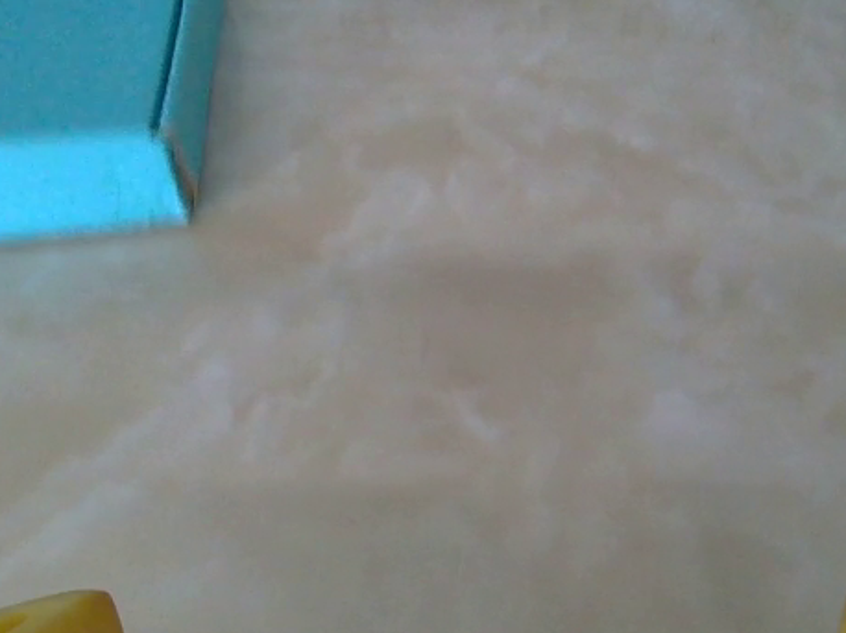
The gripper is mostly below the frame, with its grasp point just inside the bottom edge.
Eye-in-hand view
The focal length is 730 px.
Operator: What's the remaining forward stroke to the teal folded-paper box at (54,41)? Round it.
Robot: 16 cm forward.
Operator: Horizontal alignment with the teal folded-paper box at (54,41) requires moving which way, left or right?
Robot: Left, I think.
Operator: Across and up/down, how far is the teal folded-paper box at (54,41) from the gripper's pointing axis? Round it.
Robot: You'd move 12 cm left and 6 cm up.
